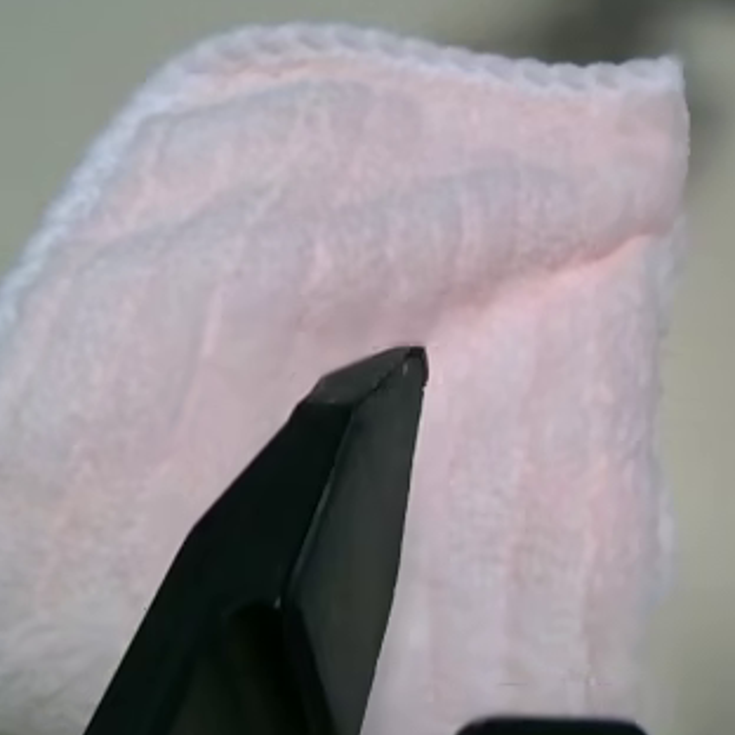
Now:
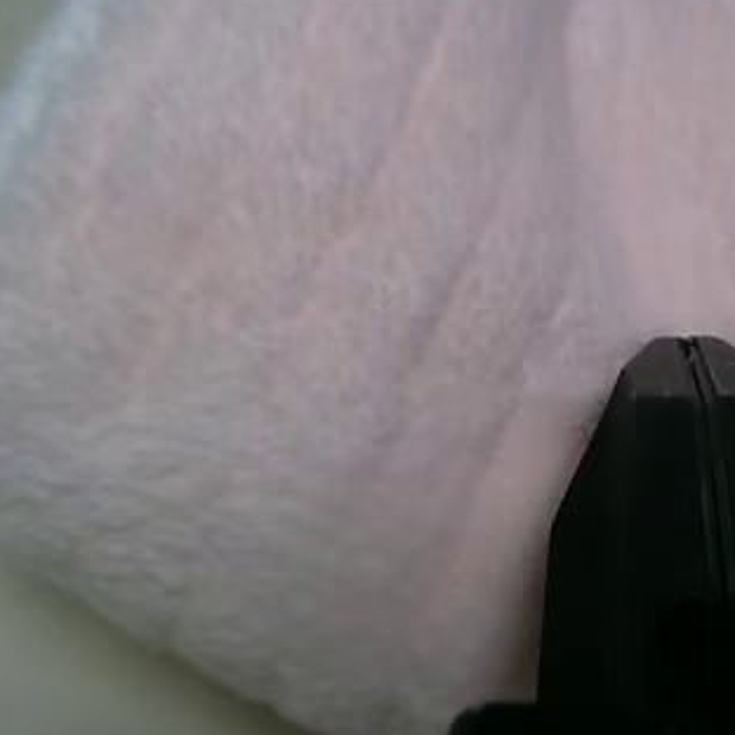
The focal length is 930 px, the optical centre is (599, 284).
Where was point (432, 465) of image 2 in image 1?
hidden
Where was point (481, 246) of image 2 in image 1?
hidden
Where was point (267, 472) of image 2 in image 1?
hidden
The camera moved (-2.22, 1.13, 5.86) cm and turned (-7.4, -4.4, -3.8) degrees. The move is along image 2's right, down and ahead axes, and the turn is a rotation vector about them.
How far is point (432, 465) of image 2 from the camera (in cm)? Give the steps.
In image 1: hidden, so can't triangulate
Depth ~ 15.4 cm
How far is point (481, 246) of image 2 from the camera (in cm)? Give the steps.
In image 1: hidden, so can't triangulate
Depth ~ 16.9 cm
